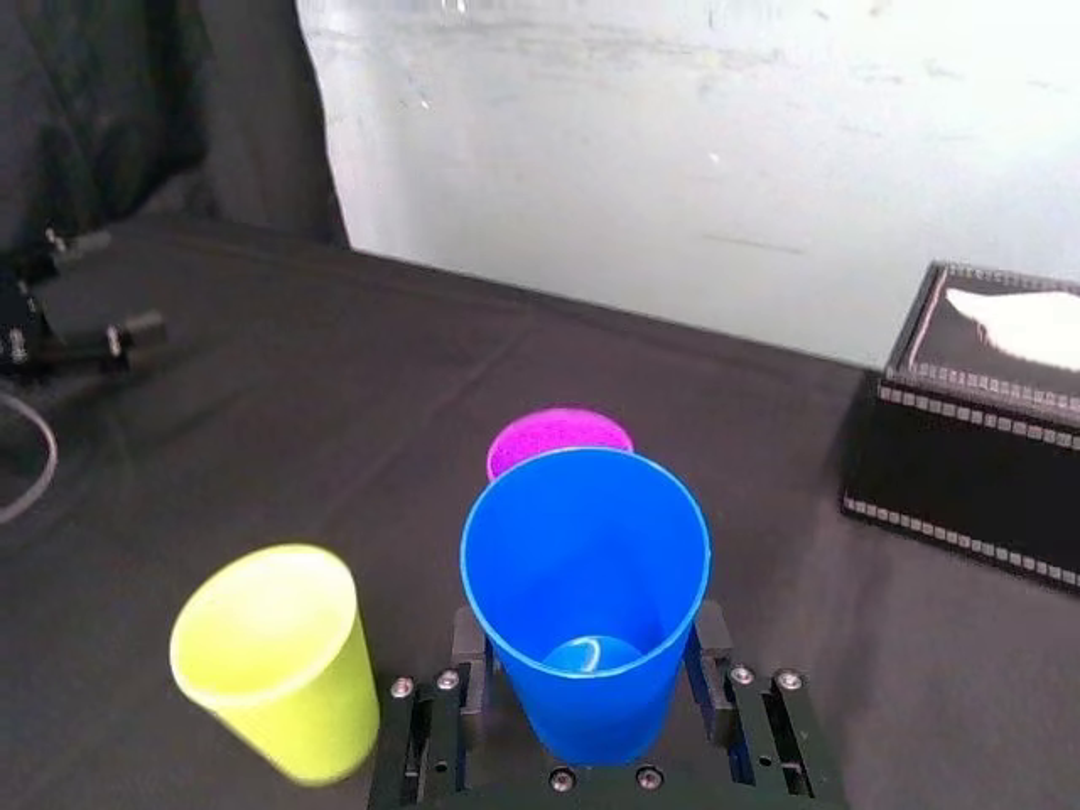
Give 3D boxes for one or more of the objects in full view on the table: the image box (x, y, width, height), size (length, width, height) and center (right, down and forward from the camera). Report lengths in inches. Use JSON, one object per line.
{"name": "yellow cup", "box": [170, 545, 210, 241], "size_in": [2.5, 2.4, 3.4], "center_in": [-3.7, 4.3, 10.1]}

